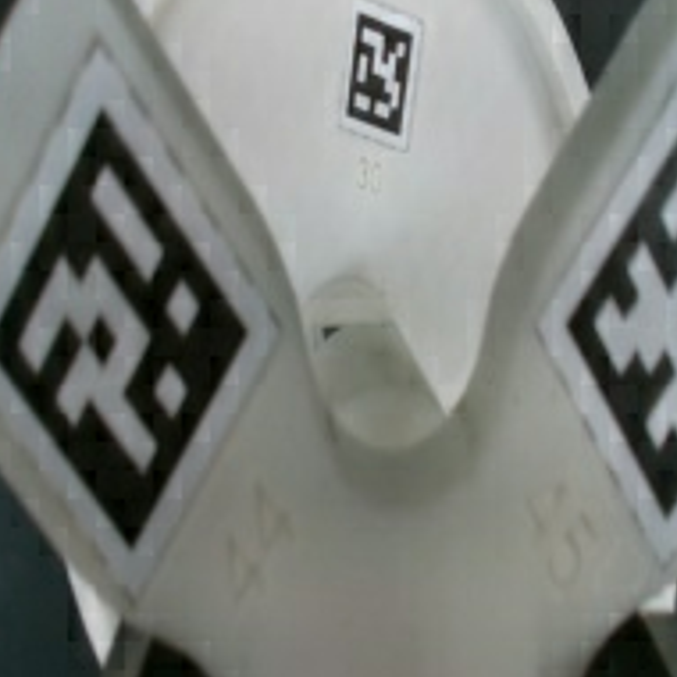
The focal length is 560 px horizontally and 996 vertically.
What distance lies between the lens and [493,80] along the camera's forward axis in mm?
202

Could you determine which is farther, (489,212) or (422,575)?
(489,212)

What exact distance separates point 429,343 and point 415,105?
0.050 m

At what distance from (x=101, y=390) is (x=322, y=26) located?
148 millimetres

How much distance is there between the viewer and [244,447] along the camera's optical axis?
2.58 inches

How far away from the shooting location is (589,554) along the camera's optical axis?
68 mm

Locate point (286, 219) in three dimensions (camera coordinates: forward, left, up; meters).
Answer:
(0.202, 0.018, 0.024)

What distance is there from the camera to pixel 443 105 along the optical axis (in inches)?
7.94

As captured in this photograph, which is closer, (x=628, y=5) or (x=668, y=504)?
(x=668, y=504)

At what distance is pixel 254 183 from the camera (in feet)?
0.654

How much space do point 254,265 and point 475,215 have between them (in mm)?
158

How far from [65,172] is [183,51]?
0.467 ft

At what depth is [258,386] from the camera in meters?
0.064

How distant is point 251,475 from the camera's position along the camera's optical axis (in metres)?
0.066

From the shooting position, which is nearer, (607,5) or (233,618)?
(233,618)

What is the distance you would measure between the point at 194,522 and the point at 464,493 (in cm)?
3.2

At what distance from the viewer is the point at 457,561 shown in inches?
2.72

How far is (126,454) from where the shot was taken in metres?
0.065

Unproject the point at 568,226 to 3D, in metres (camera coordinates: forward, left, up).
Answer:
(0.061, -0.025, 0.007)

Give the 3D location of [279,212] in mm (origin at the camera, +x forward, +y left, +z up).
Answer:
(201, 21, 25)

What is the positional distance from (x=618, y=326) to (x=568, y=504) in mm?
13
